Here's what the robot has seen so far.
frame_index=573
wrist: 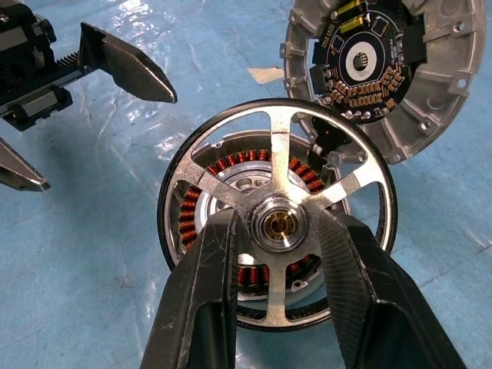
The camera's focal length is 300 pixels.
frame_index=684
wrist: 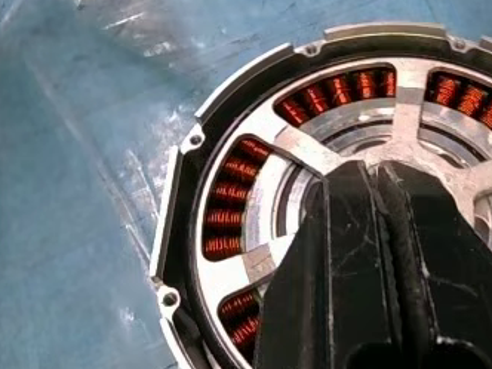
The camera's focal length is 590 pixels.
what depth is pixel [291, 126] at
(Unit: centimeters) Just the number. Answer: 12.0
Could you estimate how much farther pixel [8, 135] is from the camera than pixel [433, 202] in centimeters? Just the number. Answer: 10.6
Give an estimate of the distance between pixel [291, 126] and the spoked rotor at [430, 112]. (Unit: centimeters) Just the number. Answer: 3.1
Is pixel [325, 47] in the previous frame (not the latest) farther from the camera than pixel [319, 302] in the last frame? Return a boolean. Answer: True
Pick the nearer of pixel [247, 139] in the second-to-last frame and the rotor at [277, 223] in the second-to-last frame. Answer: rotor at [277, 223] in the second-to-last frame
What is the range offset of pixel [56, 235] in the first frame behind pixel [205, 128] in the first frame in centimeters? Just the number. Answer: 9.8
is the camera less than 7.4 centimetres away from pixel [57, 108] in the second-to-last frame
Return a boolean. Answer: False
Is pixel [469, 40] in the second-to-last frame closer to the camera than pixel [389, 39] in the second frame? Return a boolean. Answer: True
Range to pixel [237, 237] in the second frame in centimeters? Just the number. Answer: 11.8
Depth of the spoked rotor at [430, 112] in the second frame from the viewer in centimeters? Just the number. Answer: 12.3
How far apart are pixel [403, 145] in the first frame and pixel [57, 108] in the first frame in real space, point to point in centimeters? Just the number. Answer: 18.6
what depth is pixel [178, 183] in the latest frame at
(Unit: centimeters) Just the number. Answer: 12.1
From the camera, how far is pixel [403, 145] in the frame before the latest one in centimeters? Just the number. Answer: 11.9
